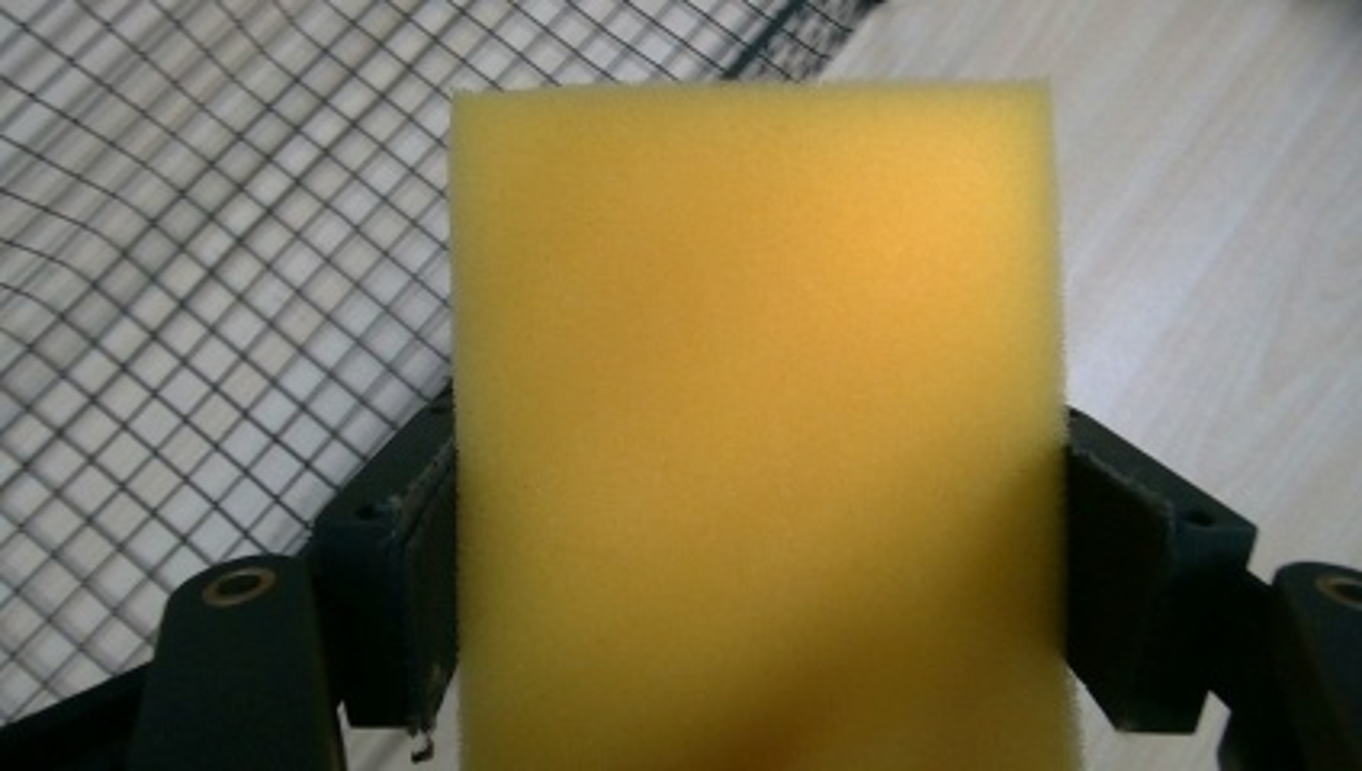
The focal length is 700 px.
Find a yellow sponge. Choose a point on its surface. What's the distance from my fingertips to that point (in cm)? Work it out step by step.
Where the fingertips would meet: at (740, 432), depth ~ 11.4 cm
Yellow sponge: at (759, 284), depth ~ 7.6 cm
Forward = object depth - fingertip depth = 7.6 - 11.4 = -3.8 cm
Right of the fingertips ~ -0.1 cm
Down from the fingertips ~ -1.8 cm
Distance = sqrt(forward**2 + right**2 + down**2) = sqrt((-3.8)**2 + (-0.1)**2 + (-1.8)**2) = 4.2 cm
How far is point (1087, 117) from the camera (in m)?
0.24
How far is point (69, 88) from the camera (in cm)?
22.5
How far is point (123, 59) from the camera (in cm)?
22.7
